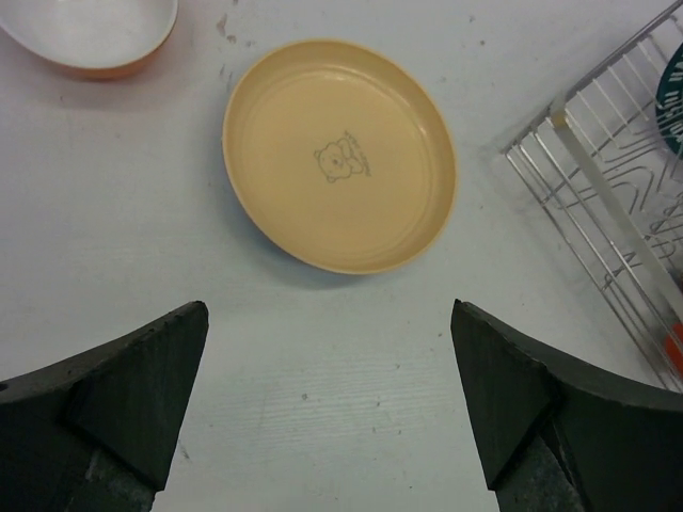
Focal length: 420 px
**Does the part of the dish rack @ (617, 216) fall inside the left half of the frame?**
No

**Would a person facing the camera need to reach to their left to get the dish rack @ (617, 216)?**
Yes

